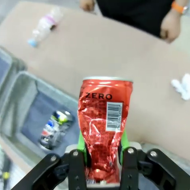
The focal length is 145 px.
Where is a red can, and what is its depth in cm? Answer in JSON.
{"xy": [105, 118], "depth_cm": 11.3}
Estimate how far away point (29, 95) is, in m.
0.430
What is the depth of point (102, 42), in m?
0.422
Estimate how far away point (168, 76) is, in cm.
35.8
